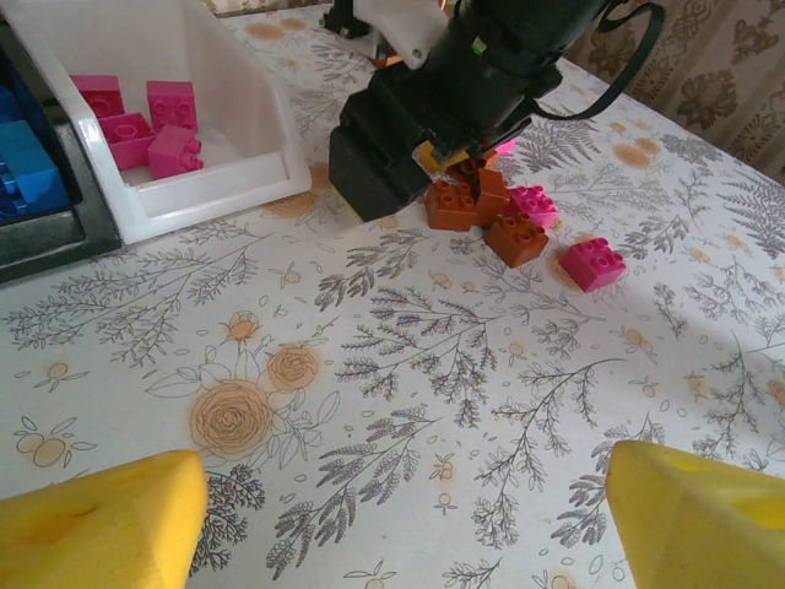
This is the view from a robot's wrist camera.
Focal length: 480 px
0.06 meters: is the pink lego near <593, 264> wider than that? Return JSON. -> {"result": false}
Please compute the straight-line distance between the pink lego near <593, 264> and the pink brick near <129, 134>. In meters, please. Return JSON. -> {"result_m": 0.336}
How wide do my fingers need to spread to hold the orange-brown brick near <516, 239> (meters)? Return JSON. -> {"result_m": 0.038}
